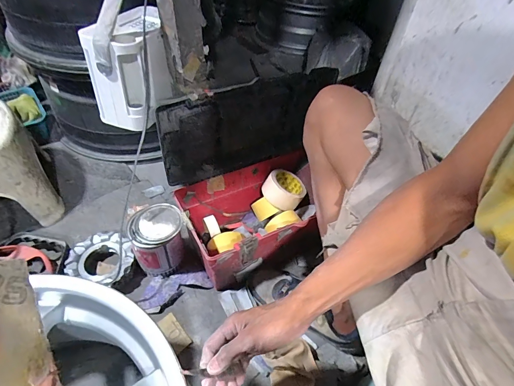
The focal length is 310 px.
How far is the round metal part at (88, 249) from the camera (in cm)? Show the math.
Endpoints: (65, 260), (133, 260)
Real size: about 15.1 cm
Apparent size = 133 - 65 = 68 px
Distance from the camera = focal length * real size / apparent size = 310 * 15.1 / 68 = 68.8 cm
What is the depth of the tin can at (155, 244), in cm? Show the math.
Endpoints: (156, 204), (156, 276)
Real size: about 16.0 cm
Apparent size = 276 - 204 = 72 px
Distance from the camera = focal length * real size / apparent size = 310 * 16.0 / 72 = 68.9 cm
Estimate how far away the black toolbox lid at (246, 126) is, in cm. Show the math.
Endpoints: (157, 128), (337, 78)
Real size: about 42.2 cm
Apparent size = sqrt((337 - 157)^2 + (128 - 78)^2) = 187 px
Distance from the camera = focal length * real size / apparent size = 310 * 42.2 / 187 = 70.0 cm
